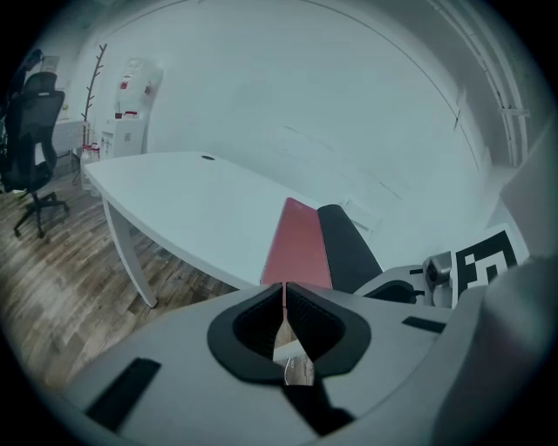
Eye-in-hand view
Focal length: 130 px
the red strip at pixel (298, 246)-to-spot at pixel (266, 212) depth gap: 7.8 centimetres
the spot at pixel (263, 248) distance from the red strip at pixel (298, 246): 7.7 centimetres
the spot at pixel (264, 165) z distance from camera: 79.1 centimetres
